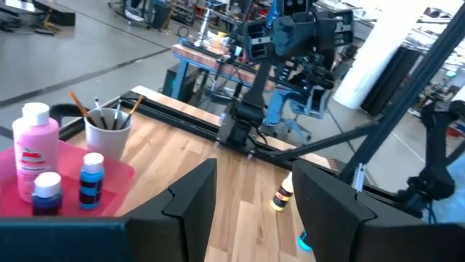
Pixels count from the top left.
the thin paintbrush near column 81, row 108 observed depth - 40.9 cm
fingertips → the tray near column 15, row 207 - 43.3 cm
the thin paintbrush near column 81, row 108 offset left or right of the jaws - 27.8 cm left
